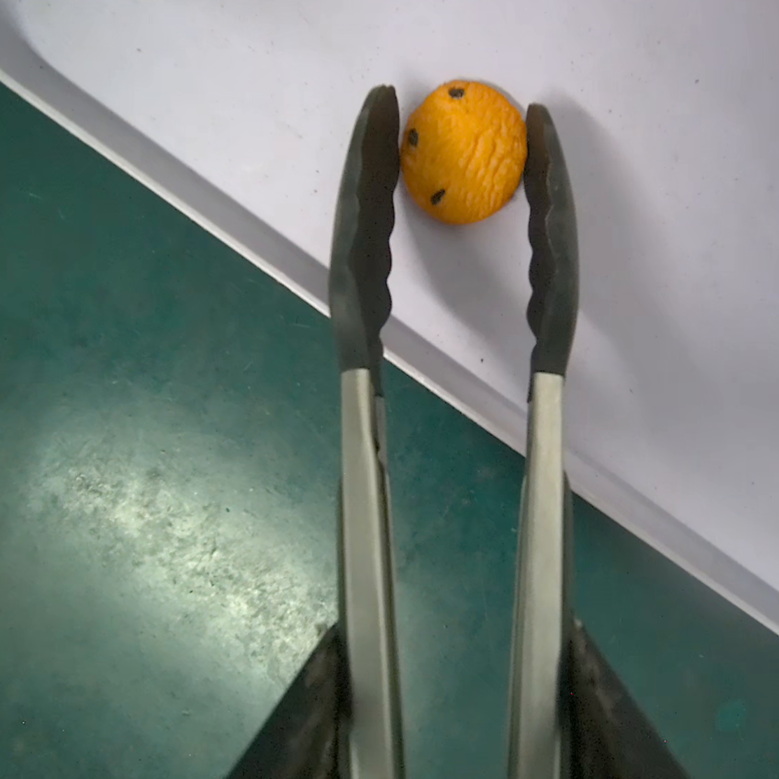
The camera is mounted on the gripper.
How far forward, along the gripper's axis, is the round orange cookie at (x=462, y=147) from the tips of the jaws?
approximately 10.2 cm
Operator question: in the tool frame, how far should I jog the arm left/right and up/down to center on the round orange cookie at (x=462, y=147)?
right: 0.3 cm, then up: 8.5 cm
